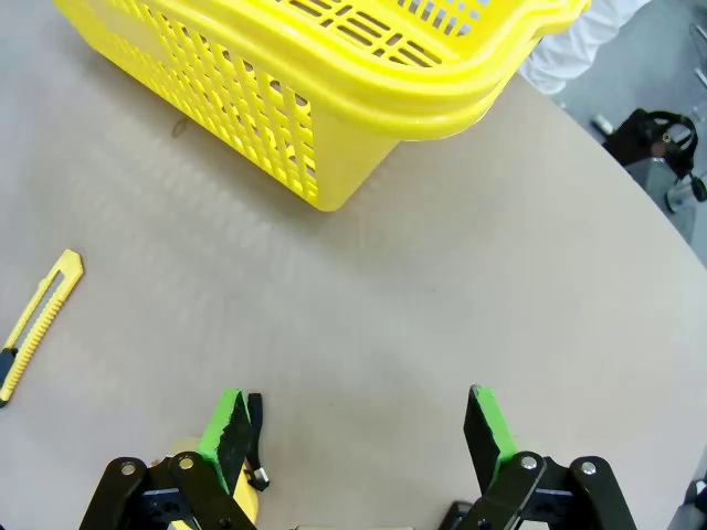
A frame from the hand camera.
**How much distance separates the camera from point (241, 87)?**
151 millimeters

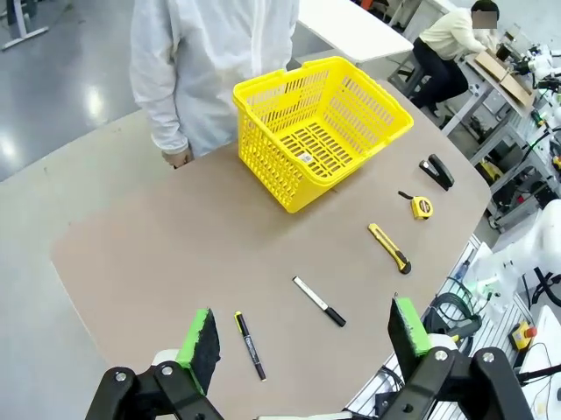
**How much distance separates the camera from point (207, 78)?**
647 millimeters

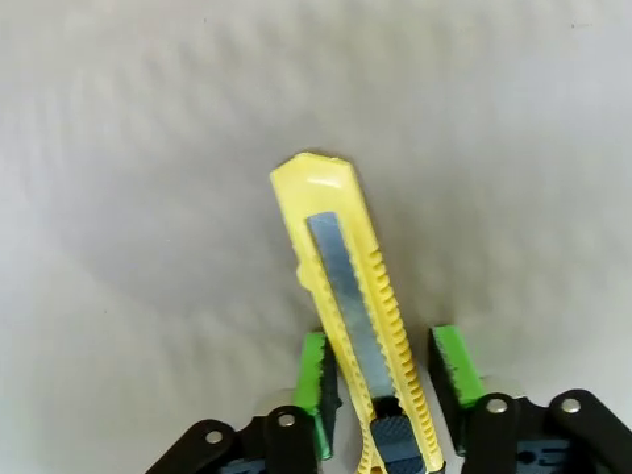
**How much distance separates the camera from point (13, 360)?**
187 millimeters

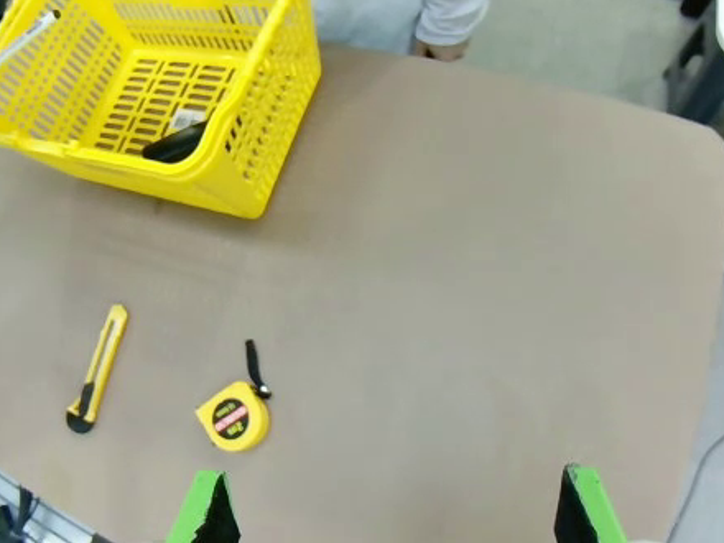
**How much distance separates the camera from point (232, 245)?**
608 millimeters

